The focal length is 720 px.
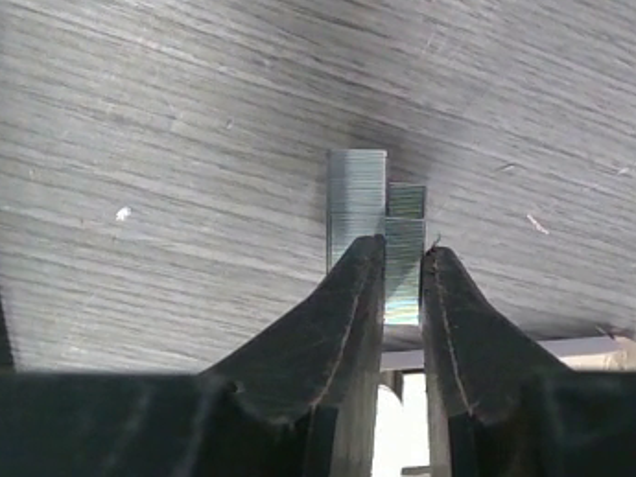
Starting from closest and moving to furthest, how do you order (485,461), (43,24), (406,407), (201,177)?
(485,461) → (43,24) → (201,177) → (406,407)

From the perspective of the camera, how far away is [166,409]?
0.118ft

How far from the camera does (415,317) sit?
159mm

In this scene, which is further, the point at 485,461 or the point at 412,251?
the point at 412,251

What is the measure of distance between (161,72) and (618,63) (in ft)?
0.32

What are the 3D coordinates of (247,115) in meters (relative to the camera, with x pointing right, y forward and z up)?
(-0.014, 0.153, 0.026)

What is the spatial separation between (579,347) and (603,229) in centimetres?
3.6

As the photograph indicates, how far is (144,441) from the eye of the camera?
0.113 ft

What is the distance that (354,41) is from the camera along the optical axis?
144 mm

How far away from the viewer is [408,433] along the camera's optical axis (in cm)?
19.8

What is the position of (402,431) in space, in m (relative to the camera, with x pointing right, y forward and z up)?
(0.023, 0.197, -0.051)

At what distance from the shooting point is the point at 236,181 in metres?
0.16

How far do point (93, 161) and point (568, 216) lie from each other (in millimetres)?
109

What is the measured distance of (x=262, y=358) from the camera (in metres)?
0.09

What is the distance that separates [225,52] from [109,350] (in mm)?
84

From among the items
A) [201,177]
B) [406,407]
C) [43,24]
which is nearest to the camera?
[43,24]

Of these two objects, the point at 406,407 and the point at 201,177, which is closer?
the point at 201,177

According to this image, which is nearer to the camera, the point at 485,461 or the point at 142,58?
the point at 485,461

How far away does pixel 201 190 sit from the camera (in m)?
0.16

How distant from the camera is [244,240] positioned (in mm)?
171

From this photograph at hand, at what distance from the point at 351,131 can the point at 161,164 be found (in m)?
0.04

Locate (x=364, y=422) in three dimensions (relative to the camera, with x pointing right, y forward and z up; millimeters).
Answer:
(7, 114, -28)
